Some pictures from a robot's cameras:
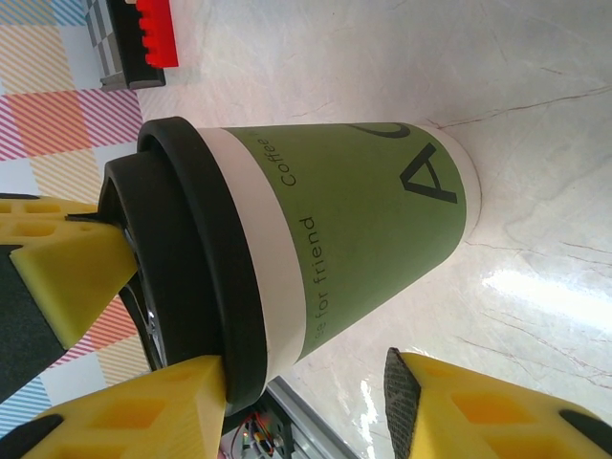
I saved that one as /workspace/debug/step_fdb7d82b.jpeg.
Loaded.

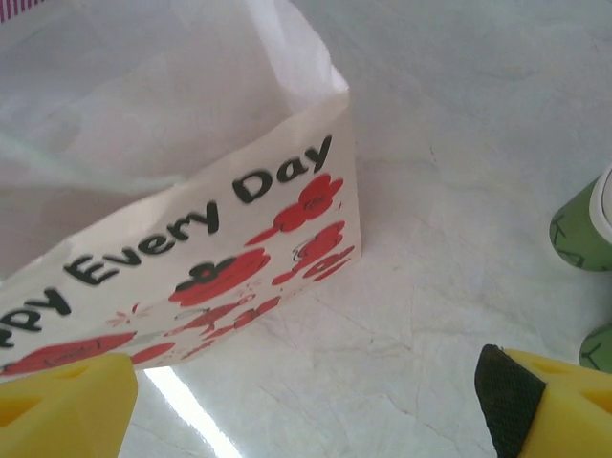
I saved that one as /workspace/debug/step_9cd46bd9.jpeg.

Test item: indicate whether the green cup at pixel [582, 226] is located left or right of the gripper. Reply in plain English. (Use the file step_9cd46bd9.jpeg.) Right for the green cup at pixel [582, 226].
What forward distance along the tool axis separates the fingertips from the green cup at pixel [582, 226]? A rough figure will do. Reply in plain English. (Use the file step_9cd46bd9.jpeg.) Looks like 184mm.
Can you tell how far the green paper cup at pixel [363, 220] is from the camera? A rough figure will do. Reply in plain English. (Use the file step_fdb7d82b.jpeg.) Depth: 105mm.
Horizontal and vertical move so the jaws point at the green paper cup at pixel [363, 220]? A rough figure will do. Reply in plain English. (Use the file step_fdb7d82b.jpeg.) 16mm right and 29mm up.
